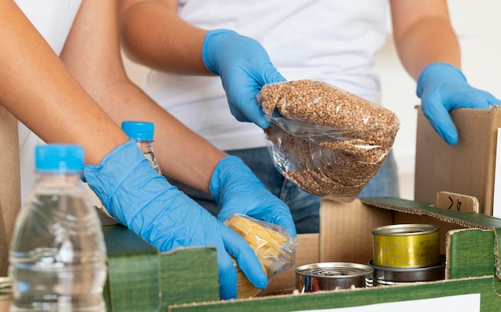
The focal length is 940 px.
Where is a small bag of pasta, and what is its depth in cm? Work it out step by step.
Pixel: (263, 248)
Edge pixels: (261, 221), (262, 290)
Span in the image = √((262 - 261)² + (290 - 221)²) = 69 px
Real span ≈ 8.4 cm
Distance from the camera = focal length · real span / span in the image = 940 · 8.4 / 69 = 114.4 cm
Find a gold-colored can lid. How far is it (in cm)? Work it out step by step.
Pixel: (405, 230)
Edge pixels: (372, 231), (438, 228)
Span in the image = √((438 - 372)² + (231 - 228)²) = 66 px
Real span ≈ 7.8 cm
Distance from the camera = focal length · real span / span in the image = 940 · 7.8 / 66 = 111.1 cm
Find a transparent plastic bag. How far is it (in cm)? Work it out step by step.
Pixel: (326, 136)
Edge pixels: (258, 99), (381, 165)
Span in the image = √((381 - 258)² + (165 - 99)²) = 140 px
Real span ≈ 17.3 cm
Distance from the camera = focal length · real span / span in the image = 940 · 17.3 / 140 = 116.2 cm
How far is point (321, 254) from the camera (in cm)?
130.6
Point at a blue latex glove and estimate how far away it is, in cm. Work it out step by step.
Pixel: (167, 215)
Edge pixels: (86, 166), (265, 286)
Span in the image = √((265 - 86)² + (286 - 166)²) = 216 px
Real span ≈ 24.8 cm
Distance from the camera = focal length · real span / span in the image = 940 · 24.8 / 216 = 107.9 cm
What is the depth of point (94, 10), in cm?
139.9
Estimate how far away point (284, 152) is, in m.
1.290
